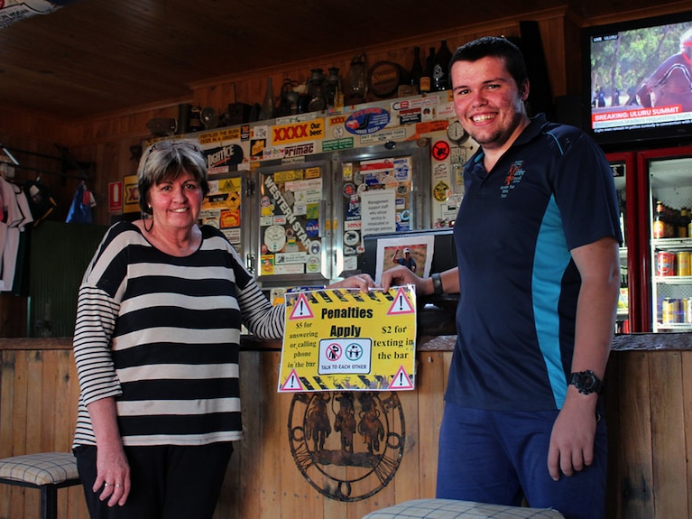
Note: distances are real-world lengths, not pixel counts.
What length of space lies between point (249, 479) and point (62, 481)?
60cm

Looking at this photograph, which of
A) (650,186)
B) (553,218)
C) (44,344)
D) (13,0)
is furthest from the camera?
(650,186)

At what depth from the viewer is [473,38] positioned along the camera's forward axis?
5.35 metres

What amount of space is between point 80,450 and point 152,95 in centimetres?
540

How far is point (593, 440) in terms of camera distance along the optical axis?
154 cm

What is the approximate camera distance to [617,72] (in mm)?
4506

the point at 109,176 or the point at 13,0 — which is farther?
the point at 109,176

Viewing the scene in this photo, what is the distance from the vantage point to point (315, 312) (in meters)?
2.39

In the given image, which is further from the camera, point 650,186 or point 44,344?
point 650,186

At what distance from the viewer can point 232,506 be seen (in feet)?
8.43

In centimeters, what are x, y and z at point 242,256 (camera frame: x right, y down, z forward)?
(-78, -2, 582)

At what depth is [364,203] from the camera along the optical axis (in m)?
5.33

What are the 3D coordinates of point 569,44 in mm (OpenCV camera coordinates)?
(1479, -1420, 5149)

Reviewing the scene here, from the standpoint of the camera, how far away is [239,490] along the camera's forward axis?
101 inches

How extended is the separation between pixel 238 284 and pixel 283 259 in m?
3.26

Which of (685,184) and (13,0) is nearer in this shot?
(13,0)

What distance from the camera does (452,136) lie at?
5051 mm

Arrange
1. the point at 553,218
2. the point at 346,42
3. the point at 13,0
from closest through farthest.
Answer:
the point at 553,218 < the point at 13,0 < the point at 346,42

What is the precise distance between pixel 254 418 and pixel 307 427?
0.21 m

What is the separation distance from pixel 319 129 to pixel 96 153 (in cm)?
307

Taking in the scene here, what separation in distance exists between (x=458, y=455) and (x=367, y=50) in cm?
451

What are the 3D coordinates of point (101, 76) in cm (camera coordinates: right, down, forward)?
(-204, -153, 645)

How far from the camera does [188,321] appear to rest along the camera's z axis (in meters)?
2.10
